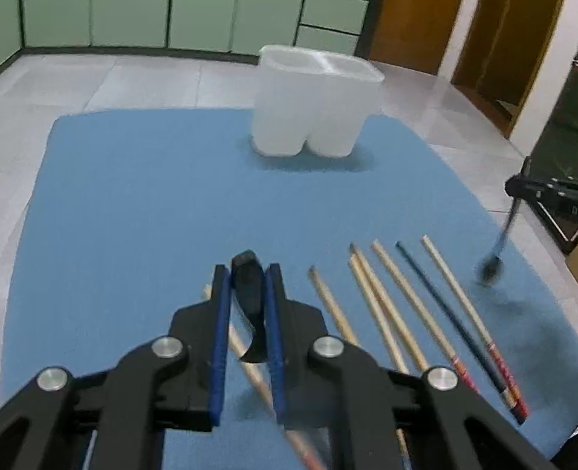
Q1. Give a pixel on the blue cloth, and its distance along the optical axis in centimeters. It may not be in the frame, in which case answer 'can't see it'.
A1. column 154, row 215, 34.9 cm

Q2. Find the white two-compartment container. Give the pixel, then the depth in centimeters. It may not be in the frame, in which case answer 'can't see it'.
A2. column 317, row 112, 43.8 cm

